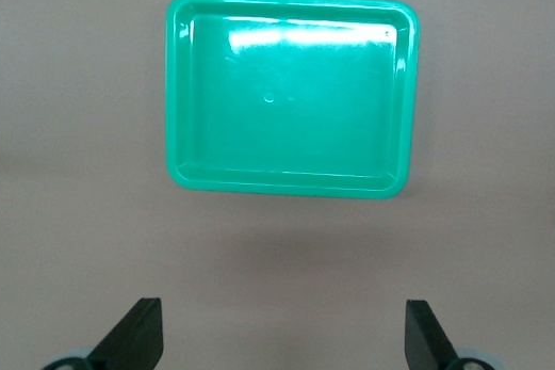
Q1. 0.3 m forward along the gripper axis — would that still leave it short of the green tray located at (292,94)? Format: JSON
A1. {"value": true}

